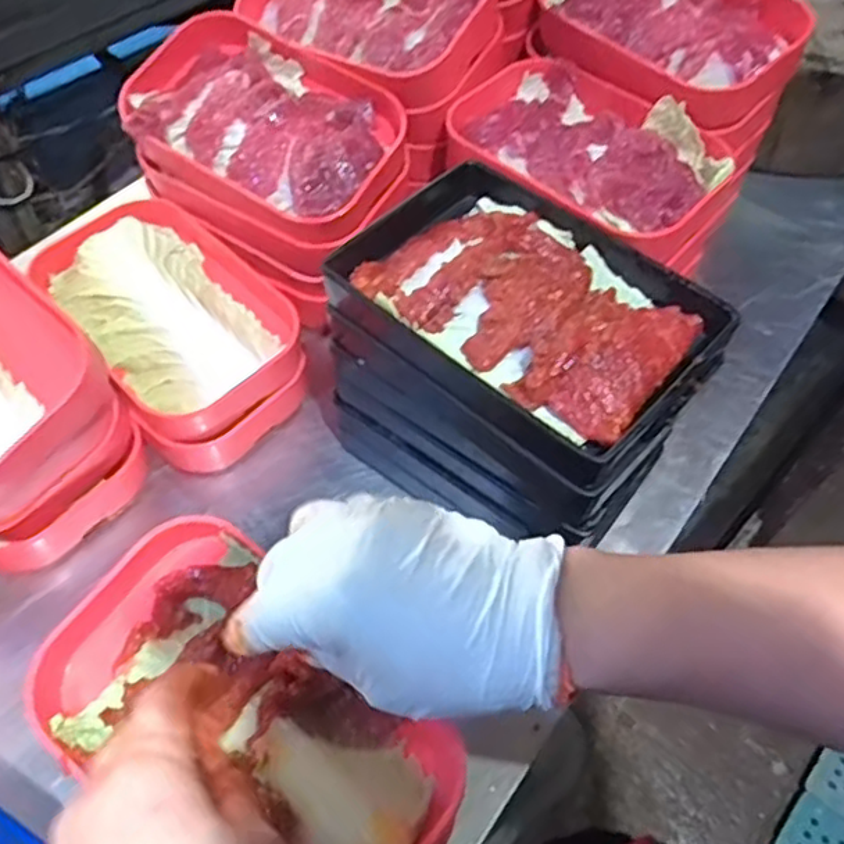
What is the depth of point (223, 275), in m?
0.53
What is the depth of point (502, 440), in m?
0.41
